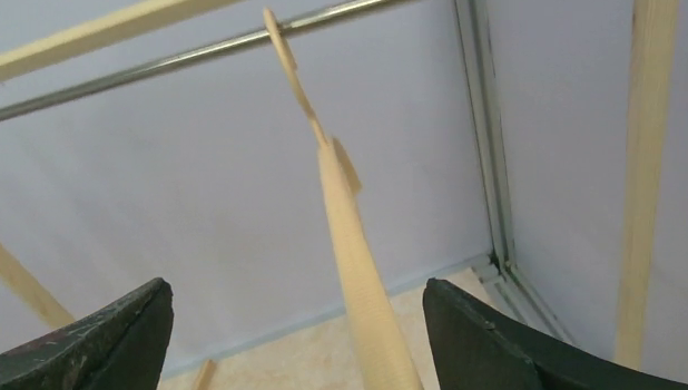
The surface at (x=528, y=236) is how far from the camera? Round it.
~75 centimeters

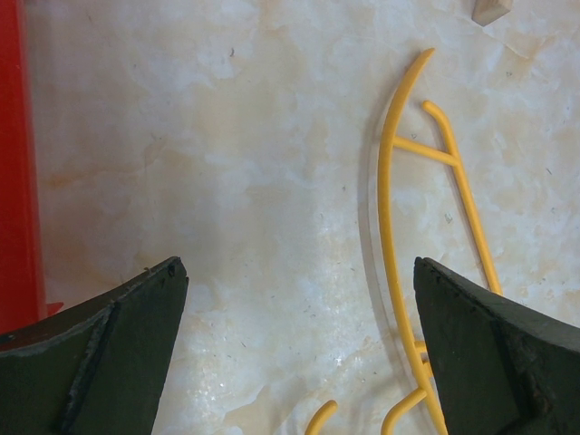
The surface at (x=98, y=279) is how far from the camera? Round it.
~20 centimeters

